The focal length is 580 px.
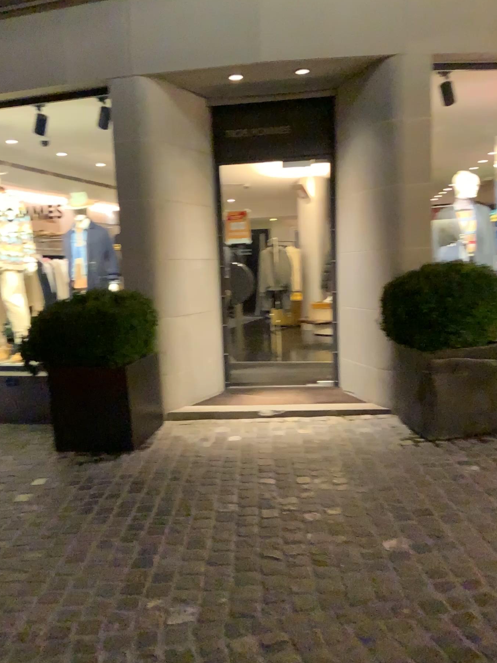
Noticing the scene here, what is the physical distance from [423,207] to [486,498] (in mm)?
2275

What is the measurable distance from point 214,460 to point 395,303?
1538mm

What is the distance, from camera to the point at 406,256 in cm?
436

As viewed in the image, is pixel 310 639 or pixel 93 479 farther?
pixel 93 479

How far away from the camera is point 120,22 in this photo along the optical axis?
172 inches

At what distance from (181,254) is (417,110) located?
2152mm

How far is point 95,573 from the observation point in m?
2.44

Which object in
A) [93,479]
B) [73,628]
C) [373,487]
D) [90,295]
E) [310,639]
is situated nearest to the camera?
[310,639]

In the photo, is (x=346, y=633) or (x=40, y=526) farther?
(x=40, y=526)

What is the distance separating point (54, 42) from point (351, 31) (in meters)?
2.27

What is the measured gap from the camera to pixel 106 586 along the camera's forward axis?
7.67 feet

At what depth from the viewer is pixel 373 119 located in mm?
4367

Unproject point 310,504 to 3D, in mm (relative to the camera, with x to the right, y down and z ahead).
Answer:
(317, 882, 2977)

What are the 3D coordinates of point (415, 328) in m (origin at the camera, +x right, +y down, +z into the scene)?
(1.06, -0.02, 3.69)

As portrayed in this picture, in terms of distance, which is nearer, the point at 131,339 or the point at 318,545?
the point at 318,545

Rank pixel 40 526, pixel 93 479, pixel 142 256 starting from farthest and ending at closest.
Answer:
1. pixel 142 256
2. pixel 93 479
3. pixel 40 526

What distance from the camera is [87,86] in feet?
14.9

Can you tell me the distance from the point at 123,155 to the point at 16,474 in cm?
245

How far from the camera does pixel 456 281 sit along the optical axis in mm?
3729

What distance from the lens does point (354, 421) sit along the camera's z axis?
14.2 ft

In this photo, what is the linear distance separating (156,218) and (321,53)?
1.72 meters

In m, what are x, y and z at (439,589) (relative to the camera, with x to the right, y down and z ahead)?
(0.71, 0.96, 2.16)

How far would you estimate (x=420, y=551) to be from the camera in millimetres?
2443
